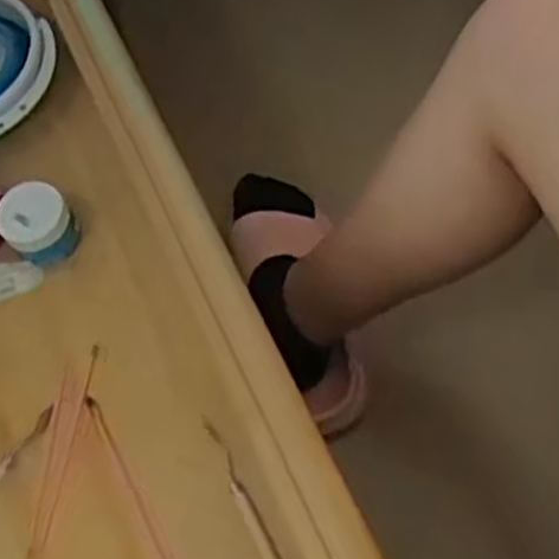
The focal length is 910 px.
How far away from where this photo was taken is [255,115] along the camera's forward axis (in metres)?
1.37

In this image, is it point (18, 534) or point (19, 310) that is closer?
point (18, 534)

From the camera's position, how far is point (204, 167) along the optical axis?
1.44 metres

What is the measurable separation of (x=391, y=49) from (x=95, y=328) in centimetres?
69.2

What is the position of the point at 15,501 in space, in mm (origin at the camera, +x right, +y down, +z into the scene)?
(-210, 175, 758)

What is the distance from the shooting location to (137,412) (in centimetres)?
76.8

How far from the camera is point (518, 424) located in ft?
2.60

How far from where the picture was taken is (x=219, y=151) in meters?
1.41

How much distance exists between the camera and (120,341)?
79.8 cm

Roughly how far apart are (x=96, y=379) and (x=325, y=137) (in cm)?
69.4

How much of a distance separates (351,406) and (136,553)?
0.20 meters

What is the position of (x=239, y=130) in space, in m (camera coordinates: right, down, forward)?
(-0.061, -0.228, 1.384)

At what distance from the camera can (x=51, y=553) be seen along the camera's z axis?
73.8 cm

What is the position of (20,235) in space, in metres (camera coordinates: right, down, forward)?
(-0.225, -0.040, 0.800)

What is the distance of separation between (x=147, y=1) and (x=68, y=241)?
524 millimetres

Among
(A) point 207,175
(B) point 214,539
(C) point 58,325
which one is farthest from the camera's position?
(A) point 207,175

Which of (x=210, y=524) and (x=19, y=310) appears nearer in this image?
(x=210, y=524)

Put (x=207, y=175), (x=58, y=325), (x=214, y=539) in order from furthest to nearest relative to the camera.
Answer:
(x=207, y=175) > (x=58, y=325) > (x=214, y=539)

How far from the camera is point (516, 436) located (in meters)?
0.79

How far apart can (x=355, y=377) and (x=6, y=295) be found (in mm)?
323

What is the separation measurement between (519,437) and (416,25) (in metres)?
0.67

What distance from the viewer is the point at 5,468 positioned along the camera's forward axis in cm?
76.8
